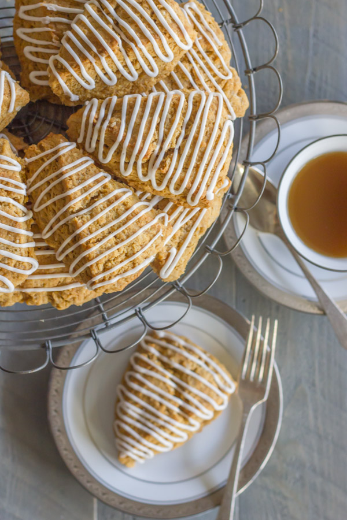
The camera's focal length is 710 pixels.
**Question:** Could you estimate how far the iced scone at (x=168, y=397) is from the camera?
**Answer:** approximately 19.8 inches

**Question:** For this image, is the curved wire loop at (x=177, y=320) less than 10 inches away from the camera?
**Answer:** no

**Question:** What's the as-the-crow-flies distance from the iced scone at (x=168, y=397) to the curved wire loop at (x=177, y=320)?
**Answer:** approximately 3.9 inches

